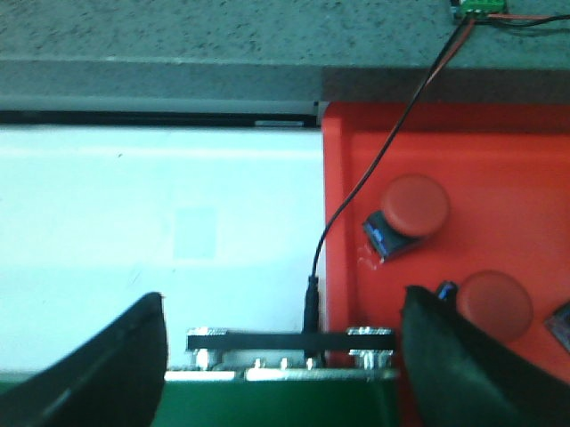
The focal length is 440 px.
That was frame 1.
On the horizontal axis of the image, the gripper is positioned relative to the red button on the left.
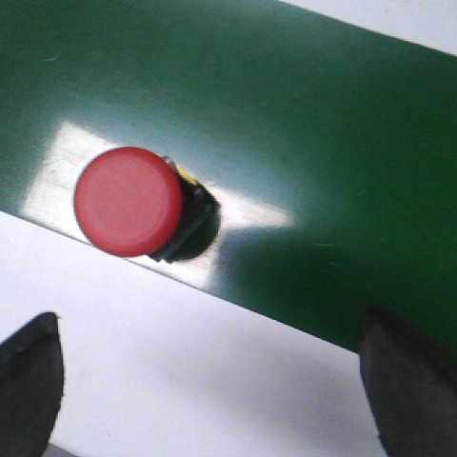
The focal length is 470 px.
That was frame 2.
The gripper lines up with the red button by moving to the left.
